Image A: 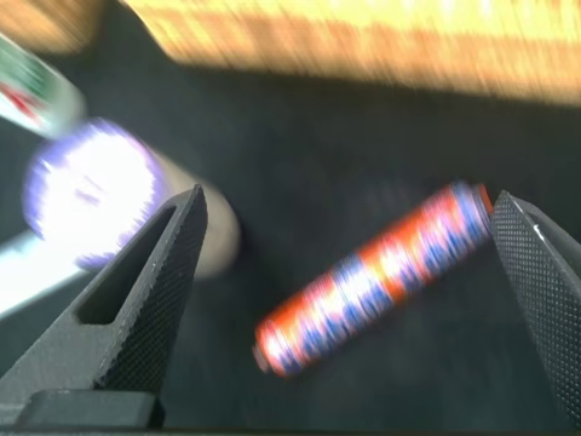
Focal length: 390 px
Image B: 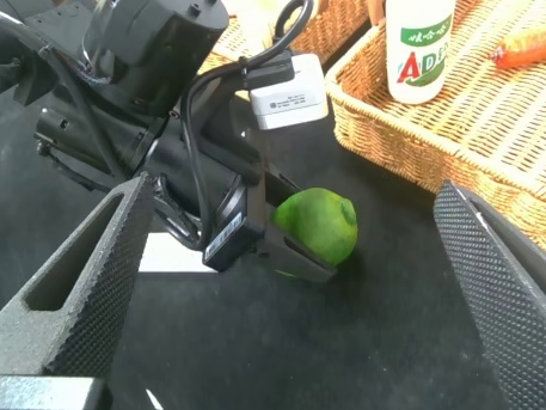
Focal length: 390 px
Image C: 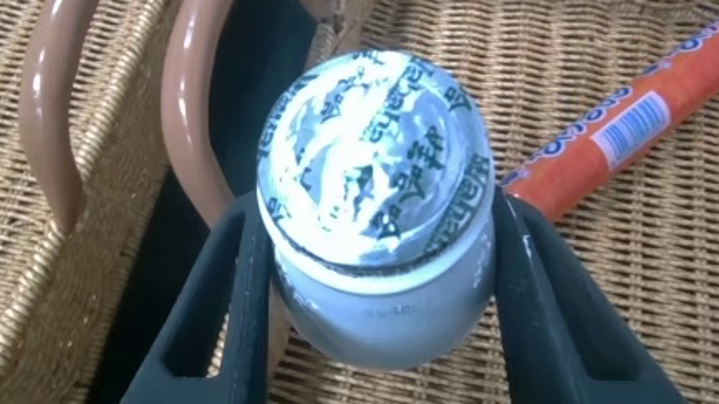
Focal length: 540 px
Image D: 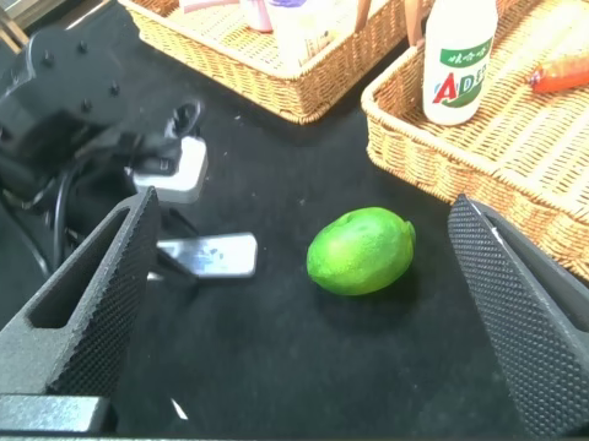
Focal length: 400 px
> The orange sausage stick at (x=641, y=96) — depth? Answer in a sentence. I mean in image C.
Measured from the camera, the orange sausage stick at (x=641, y=96) is 25.3 centimetres away.
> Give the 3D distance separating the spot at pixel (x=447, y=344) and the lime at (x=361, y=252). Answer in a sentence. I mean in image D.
A string stretched from the spot at pixel (x=447, y=344) to the lime at (x=361, y=252) would measure 9.2 centimetres.
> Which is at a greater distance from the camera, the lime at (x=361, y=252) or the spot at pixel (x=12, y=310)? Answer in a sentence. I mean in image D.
Of the lime at (x=361, y=252) and the spot at pixel (x=12, y=310), the one with the larger depth is the spot at pixel (x=12, y=310).
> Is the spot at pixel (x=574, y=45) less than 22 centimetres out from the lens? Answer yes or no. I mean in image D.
no
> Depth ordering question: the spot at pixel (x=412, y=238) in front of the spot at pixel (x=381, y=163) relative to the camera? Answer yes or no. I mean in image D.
yes
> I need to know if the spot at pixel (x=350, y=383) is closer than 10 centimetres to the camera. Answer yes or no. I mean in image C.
no
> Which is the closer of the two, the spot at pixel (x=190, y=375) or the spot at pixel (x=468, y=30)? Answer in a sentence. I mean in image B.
Comparing the spot at pixel (x=190, y=375) with the spot at pixel (x=468, y=30), the nearer to the camera is the spot at pixel (x=190, y=375).
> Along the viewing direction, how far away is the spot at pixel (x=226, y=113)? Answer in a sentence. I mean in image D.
In camera coordinates, the spot at pixel (x=226, y=113) has a depth of 49.1 centimetres.
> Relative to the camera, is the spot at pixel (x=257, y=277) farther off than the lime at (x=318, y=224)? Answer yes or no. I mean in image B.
yes
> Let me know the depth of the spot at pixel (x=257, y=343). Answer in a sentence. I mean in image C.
The distance between the lens and the spot at pixel (x=257, y=343) is 8.3 centimetres.
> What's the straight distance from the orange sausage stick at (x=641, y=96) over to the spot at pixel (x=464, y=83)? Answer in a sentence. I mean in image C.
The spot at pixel (x=464, y=83) lies at a distance from the orange sausage stick at (x=641, y=96) of about 8.5 centimetres.
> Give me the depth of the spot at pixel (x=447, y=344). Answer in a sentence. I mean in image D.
Relative to the camera, the spot at pixel (x=447, y=344) sits at a depth of 29.2 centimetres.
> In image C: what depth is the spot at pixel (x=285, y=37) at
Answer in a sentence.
The photo places the spot at pixel (x=285, y=37) at a depth of 31.2 centimetres.
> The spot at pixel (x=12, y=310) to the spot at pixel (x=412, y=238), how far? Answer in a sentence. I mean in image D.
A string stretched from the spot at pixel (x=12, y=310) to the spot at pixel (x=412, y=238) would measure 40.4 centimetres.
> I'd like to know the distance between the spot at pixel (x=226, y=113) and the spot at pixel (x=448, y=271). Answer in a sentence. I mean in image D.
The real-world distance between the spot at pixel (x=226, y=113) and the spot at pixel (x=448, y=271) is approximately 31.9 centimetres.
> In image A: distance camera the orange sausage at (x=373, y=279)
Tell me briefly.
The depth of the orange sausage at (x=373, y=279) is 23.3 centimetres.
